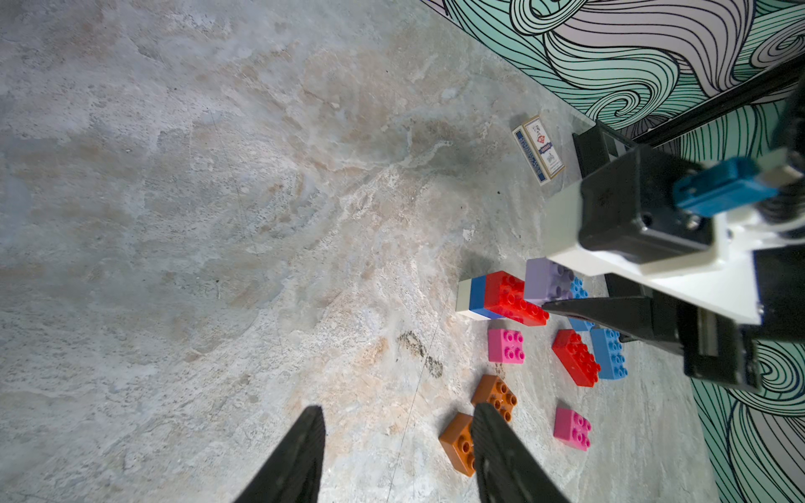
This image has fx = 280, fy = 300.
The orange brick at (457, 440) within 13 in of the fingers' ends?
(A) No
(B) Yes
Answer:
(B)
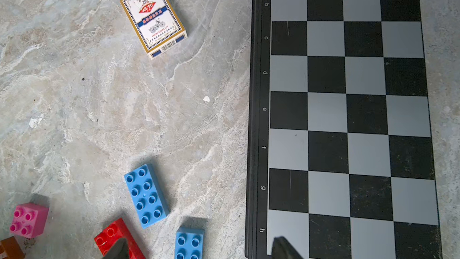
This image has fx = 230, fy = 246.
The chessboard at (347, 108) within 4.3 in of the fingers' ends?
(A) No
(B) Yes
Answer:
(A)
